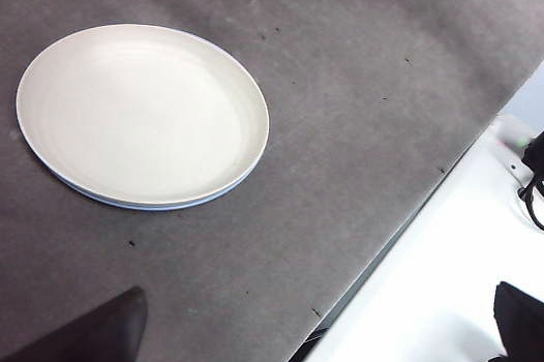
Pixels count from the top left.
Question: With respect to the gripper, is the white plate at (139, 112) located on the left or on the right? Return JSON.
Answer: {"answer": "left"}

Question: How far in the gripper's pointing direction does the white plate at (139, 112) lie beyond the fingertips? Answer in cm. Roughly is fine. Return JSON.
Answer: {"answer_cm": 32}

